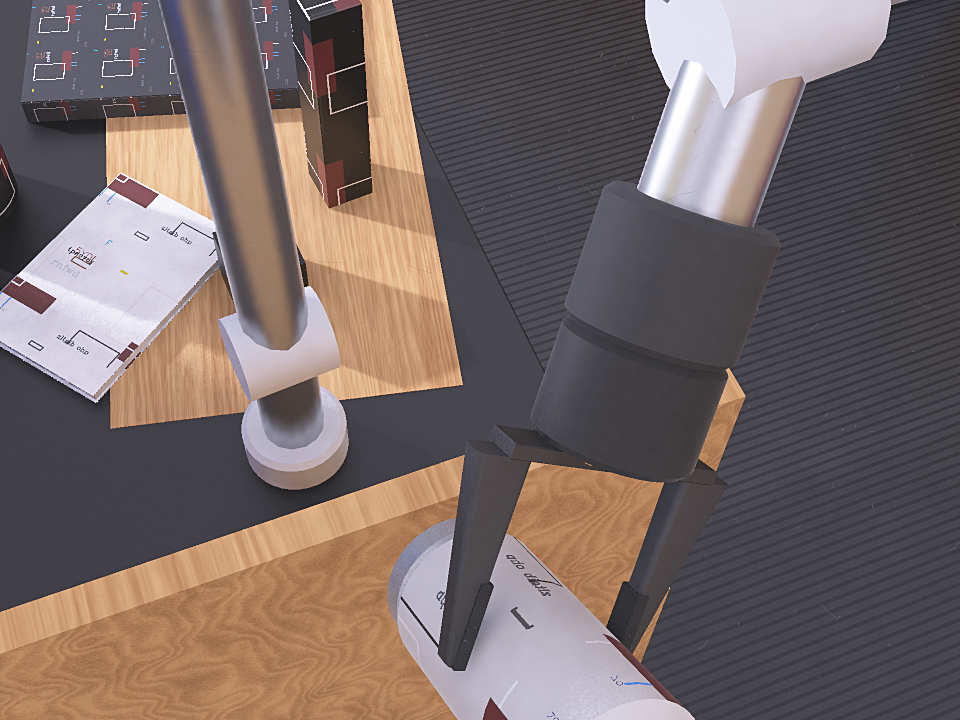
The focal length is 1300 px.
camera-to-jar at pixel 521,643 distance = 47.0 cm
the book at pixel 107,286 depth estimate = 99.9 cm
the box at pixel 333,96 behind the point at 312,643 (depth) = 23.4 cm
the point at 418,83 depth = 204.1 cm
lens-to-point at 316,38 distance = 90.6 cm
depth diff the point at 601,122 - the point at 180,114 = 89.8 cm
depth reading for the point at 475,181 = 193.7 cm
